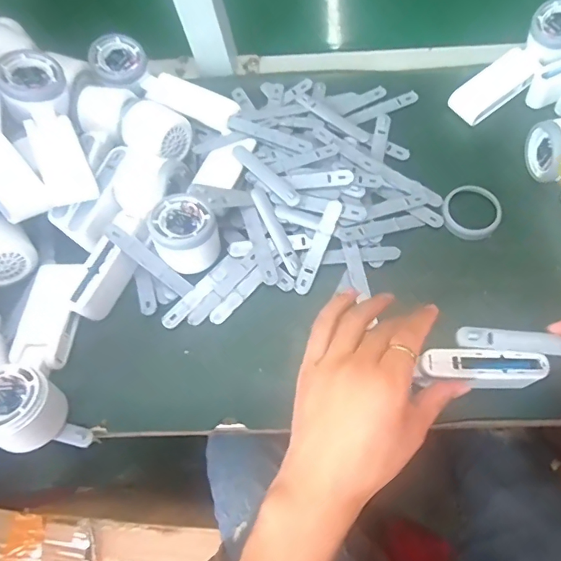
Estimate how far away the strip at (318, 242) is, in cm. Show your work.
Endpoints: (337, 200), (298, 294)
Actual size ≈ 9.8 cm
Size in the image = √((337 − 298)² + (294 − 200)²) = 102 px
Focal length ≈ 460 px
Depth = focal length × actual size / size in the image = 460 × 9.8 / 102 = 44.2 cm
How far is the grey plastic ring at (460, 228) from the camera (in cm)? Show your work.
Endpoints: (441, 212), (502, 212)
Actual size ≈ 6.1 cm
Size in the image = 502 − 441 = 61 px
Depth = focal length × actual size / size in the image = 460 × 6.1 / 61 = 46.0 cm
